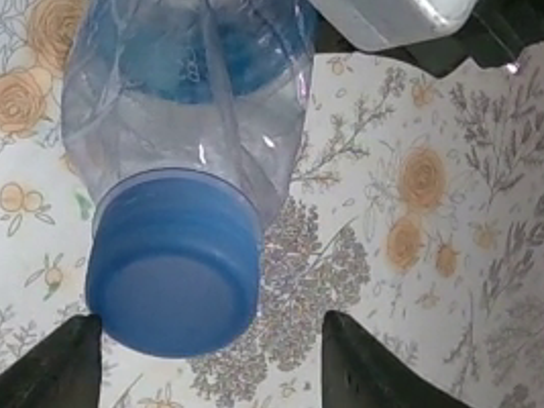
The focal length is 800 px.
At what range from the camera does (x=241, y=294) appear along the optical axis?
14.2 centimetres

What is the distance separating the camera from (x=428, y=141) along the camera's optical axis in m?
0.50

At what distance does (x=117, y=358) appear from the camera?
0.39 m

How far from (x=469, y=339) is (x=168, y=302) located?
424 mm

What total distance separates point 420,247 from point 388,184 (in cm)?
4.8

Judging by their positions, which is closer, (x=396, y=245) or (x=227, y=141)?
(x=227, y=141)

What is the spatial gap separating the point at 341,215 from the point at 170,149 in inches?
11.98

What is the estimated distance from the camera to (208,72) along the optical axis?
178mm

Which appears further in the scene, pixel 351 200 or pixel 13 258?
pixel 351 200

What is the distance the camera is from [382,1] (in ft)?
0.48

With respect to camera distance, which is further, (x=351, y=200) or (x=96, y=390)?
(x=351, y=200)

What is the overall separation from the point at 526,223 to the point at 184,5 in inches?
16.74

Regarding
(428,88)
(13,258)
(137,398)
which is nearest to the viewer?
(13,258)

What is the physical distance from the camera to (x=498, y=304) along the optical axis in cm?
54.7

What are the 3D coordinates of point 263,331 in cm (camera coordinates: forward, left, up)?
(43.7, 0.5, -7.0)

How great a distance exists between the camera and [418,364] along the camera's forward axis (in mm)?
506

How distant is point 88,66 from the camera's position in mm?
189

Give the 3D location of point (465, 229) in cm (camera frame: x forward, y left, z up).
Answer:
(52.5, -12.4, -1.7)

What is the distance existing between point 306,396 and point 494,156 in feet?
0.67

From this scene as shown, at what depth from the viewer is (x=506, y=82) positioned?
54.1 centimetres

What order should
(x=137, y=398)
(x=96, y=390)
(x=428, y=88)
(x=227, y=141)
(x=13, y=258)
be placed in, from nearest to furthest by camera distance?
(x=96, y=390) < (x=227, y=141) < (x=13, y=258) < (x=137, y=398) < (x=428, y=88)

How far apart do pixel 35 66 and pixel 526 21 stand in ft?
0.85

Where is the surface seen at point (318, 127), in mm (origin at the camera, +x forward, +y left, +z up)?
(452, -26, 42)
